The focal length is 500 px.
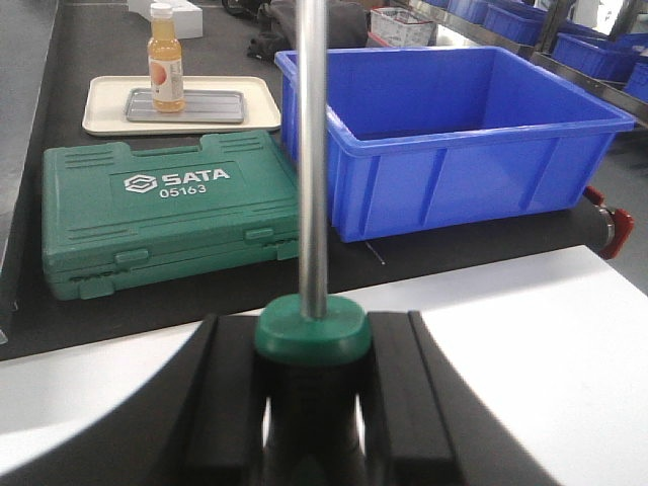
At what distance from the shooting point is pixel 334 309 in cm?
10.6

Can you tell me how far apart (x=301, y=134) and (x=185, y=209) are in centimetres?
55.7

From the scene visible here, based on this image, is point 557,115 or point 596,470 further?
point 557,115

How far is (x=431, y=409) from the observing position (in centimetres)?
8.0

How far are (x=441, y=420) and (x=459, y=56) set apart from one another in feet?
3.26

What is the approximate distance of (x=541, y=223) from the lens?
832 mm

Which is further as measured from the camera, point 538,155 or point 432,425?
point 538,155

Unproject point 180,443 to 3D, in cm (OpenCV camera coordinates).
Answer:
(-1.9, 3.2, 7.3)

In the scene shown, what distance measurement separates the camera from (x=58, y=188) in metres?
0.65

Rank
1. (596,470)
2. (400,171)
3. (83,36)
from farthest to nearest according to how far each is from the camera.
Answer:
1. (83,36)
2. (400,171)
3. (596,470)

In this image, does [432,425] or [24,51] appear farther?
[24,51]

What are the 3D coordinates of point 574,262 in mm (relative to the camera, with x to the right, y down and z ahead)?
(419, 67, 802)

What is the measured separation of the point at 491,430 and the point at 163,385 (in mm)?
53

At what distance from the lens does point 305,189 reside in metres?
0.11

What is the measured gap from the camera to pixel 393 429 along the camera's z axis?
0.246ft

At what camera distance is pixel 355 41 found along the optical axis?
131.1 cm

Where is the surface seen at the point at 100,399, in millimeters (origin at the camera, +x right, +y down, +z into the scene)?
(-230, 194, 544)

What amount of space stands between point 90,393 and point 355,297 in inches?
13.69

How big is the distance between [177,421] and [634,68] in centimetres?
326.5

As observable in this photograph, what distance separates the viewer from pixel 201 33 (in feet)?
4.61

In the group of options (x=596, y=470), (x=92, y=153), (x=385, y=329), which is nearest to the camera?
(x=385, y=329)

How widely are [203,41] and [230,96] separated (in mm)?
402

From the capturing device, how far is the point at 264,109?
1054 millimetres
